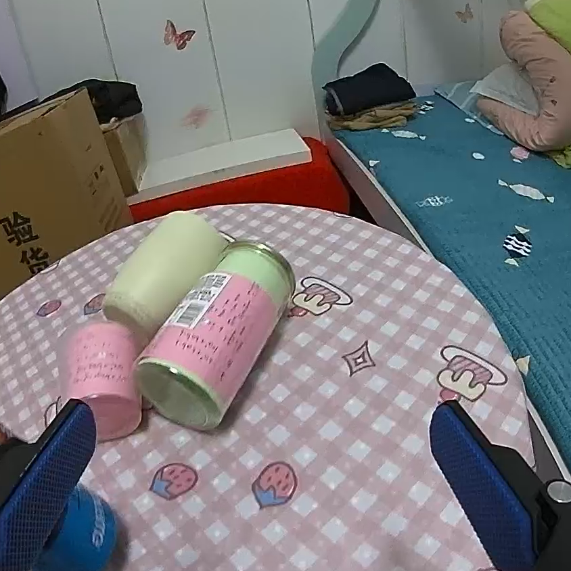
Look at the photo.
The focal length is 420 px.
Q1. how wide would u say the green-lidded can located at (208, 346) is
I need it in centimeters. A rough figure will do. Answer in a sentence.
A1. The width across the green-lidded can located at (208, 346) works out to 6 cm.

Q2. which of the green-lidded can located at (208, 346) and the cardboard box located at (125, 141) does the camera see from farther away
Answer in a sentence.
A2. Of the green-lidded can located at (208, 346) and the cardboard box located at (125, 141), the more distant from the viewpoint is the cardboard box.

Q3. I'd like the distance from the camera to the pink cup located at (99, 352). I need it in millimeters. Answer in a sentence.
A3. Seen from the camera, the pink cup located at (99, 352) lies at a depth of 271 mm.

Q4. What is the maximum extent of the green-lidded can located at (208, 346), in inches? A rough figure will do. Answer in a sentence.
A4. The estimated length of the green-lidded can located at (208, 346) is 6 in.

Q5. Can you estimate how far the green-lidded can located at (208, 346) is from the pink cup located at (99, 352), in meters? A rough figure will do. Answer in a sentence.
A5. The pink cup located at (99, 352) and the green-lidded can located at (208, 346) sit about 0.08 m from each other.

